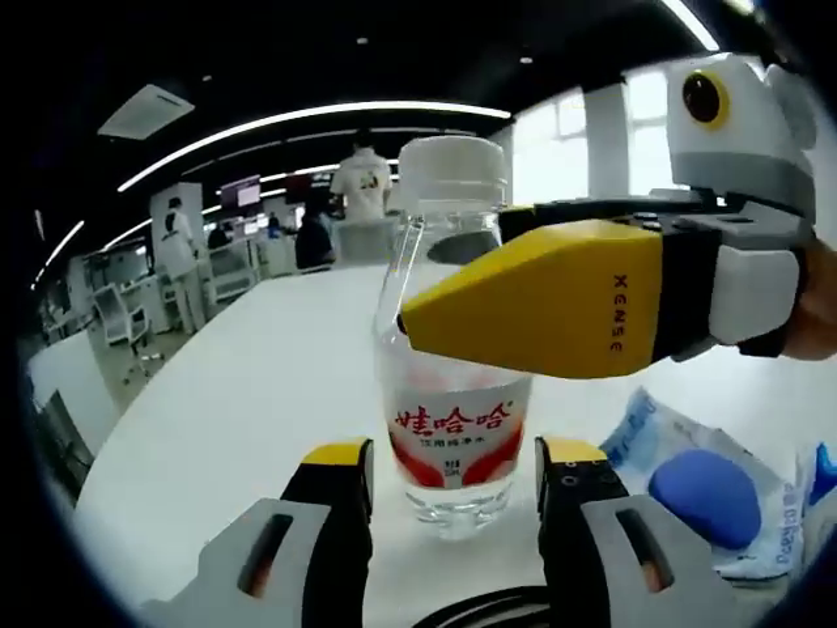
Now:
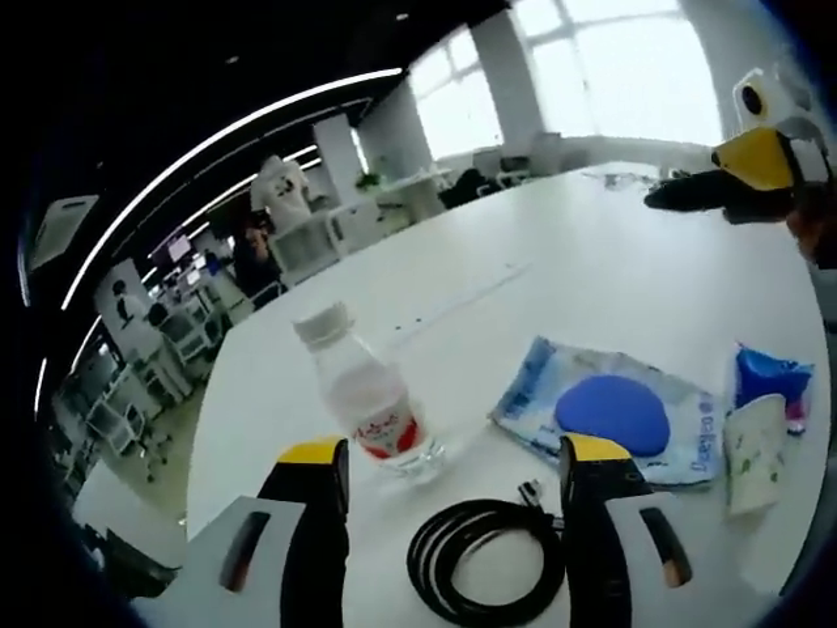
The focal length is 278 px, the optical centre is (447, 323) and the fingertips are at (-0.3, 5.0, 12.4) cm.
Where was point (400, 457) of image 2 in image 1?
[456, 491]
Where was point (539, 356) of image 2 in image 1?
[640, 412]
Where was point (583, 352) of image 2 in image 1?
[683, 419]
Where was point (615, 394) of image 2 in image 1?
[711, 473]
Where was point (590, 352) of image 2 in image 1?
[690, 421]
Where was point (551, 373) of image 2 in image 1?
[649, 436]
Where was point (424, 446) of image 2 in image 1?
[497, 487]
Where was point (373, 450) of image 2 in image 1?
[414, 465]
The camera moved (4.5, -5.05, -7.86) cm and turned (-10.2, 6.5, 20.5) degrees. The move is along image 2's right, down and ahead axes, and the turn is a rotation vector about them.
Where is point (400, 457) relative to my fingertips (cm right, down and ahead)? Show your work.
Same point in image 1: (456, 491)
Lens distortion: too large to triangulate
Depth by eye ≈ 18.1 cm
Right of the camera ≈ -3.3 cm
Down from the camera ≈ 9.6 cm
Offset = (right, down, depth) − fingertips = (-3.3, 9.6, 18.1) − (-0.3, 5.0, 12.4) = (-3.0, 4.6, 5.7) cm
Between the fingers? no
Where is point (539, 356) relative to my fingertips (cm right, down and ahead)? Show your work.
Same point in image 1: (640, 412)
Lens distortion: too large to triangulate
Depth by eye ≈ 27.1 cm
Right of the camera ≈ 9.4 cm
Down from the camera ≈ 3.4 cm
Offset = (right, down, depth) − fingertips = (9.4, 3.4, 27.1) − (-0.3, 5.0, 12.4) = (9.7, -1.6, 14.7) cm
Between the fingers? no
